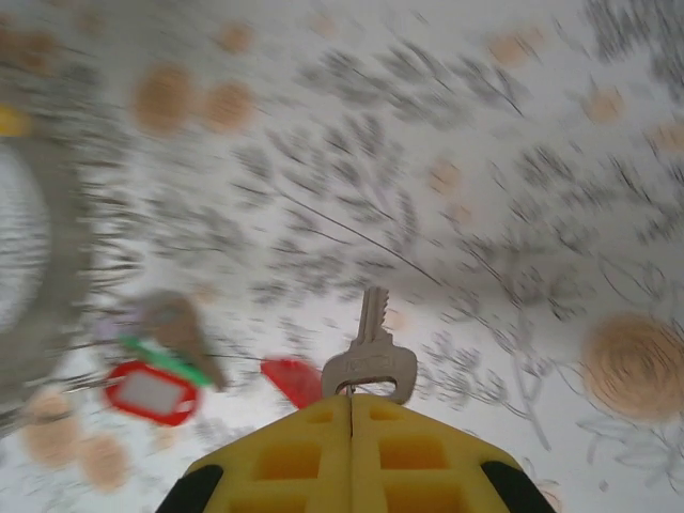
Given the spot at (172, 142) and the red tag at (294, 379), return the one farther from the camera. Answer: spot at (172, 142)
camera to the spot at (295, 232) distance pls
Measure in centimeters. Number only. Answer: 20.2
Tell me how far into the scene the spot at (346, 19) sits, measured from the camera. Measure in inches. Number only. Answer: 8.1
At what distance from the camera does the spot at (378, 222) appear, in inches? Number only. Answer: 7.5
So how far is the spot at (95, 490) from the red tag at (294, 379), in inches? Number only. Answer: 5.2
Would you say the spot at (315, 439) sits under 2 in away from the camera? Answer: Nope
